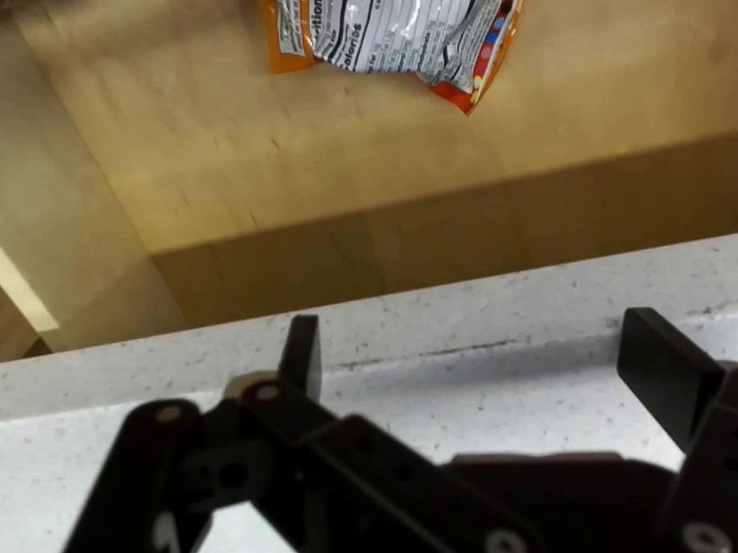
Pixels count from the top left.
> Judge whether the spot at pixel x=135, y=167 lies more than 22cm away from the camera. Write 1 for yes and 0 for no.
1
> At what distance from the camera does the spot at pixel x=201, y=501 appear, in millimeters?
Its depth is about 106mm.
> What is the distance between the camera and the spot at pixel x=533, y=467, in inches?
I'd say 3.7in.
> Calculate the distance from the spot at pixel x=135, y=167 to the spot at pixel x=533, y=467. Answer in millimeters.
286mm
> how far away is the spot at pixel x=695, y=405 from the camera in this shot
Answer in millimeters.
It's about 124mm away.
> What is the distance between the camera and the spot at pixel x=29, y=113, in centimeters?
Looks like 27.0cm.
